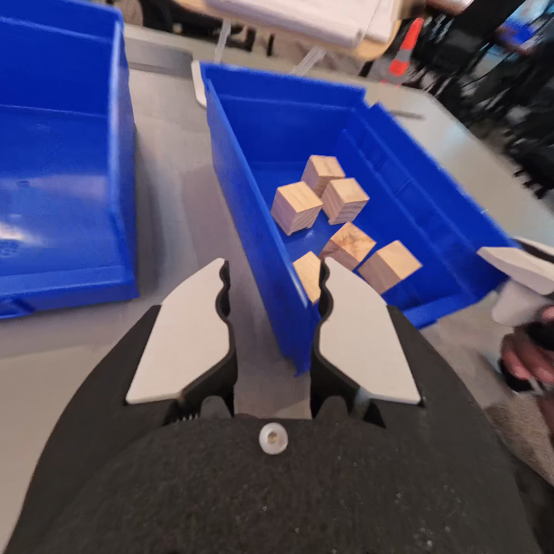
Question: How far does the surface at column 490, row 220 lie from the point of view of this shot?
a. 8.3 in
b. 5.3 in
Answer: a

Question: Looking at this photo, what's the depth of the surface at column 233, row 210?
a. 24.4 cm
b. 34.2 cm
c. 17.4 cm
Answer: a

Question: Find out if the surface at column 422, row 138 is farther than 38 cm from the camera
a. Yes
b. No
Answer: a

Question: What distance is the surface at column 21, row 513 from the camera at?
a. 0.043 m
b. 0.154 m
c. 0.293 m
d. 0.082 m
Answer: a

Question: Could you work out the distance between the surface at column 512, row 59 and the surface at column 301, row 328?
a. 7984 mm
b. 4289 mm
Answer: b

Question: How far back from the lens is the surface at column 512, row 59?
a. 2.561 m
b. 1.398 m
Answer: a

